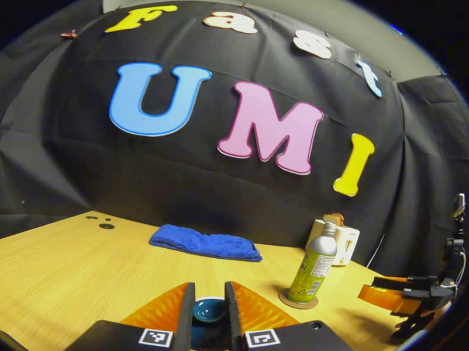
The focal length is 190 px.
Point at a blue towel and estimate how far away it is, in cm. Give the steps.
Location: (204, 243)
Endpoints: (152, 234), (260, 253)
Size in pixels = sqrt((260 - 152)^2 + (253 - 234)^2) = 110 px
True size: about 33.6 cm
Depth = focal length * true size / size in pixels = 190 * 33.6 / 110 = 58.0 cm
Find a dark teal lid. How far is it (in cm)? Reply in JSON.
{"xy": [209, 309], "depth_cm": 11.2}
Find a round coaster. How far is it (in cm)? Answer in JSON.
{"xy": [310, 304], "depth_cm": 29.1}
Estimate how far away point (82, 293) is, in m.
0.20
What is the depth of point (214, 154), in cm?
64.2
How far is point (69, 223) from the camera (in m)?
0.48
